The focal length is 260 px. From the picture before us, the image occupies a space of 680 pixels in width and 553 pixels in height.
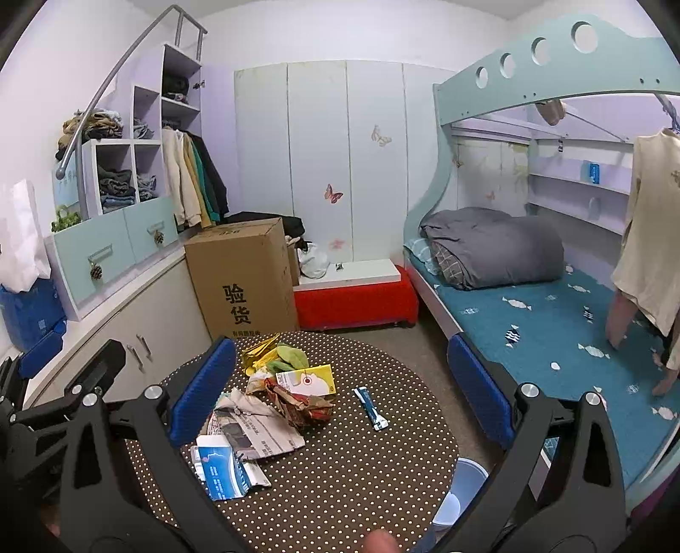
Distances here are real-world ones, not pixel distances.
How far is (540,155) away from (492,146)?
47.7 centimetres

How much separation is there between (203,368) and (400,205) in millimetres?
1813

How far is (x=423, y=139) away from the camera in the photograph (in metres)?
1.615

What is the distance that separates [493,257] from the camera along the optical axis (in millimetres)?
1223

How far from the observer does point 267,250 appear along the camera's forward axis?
3.625 feet

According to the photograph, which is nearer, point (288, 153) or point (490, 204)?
point (288, 153)

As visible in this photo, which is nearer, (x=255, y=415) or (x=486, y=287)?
(x=255, y=415)

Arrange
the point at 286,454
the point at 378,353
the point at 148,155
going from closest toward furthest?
the point at 286,454
the point at 378,353
the point at 148,155

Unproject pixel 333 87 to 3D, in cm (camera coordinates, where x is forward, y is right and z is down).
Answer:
(147.0, -5.3, -116.5)

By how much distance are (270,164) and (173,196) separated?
2.379 ft

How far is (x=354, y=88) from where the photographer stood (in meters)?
1.477

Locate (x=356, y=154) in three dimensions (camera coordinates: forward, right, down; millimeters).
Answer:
(1644, 99, -719)

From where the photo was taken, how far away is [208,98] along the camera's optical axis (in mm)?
1342

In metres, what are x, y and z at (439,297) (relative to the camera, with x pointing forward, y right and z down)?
(1.295, 0.510, 0.186)

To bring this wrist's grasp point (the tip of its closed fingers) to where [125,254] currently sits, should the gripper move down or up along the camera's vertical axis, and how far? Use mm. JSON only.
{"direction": "up", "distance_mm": 68}

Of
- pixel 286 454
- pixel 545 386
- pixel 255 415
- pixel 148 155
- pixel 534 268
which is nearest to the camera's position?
pixel 286 454

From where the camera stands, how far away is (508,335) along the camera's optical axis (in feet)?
2.913

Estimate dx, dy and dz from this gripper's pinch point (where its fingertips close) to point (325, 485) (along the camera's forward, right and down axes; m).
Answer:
(0.126, -0.023, 0.262)

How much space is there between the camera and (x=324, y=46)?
1.355 metres

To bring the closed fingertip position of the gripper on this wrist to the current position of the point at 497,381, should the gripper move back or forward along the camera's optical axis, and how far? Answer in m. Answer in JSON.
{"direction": "back", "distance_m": 0.058}

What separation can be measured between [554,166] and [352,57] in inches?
65.87

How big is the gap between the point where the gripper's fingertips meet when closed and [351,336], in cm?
162.1

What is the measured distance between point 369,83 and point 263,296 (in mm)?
1501

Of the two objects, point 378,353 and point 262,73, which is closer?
point 378,353

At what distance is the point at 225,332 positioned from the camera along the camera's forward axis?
1240 millimetres

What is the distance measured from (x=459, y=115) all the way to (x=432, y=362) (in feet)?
4.774

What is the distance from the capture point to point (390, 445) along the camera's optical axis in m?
0.312
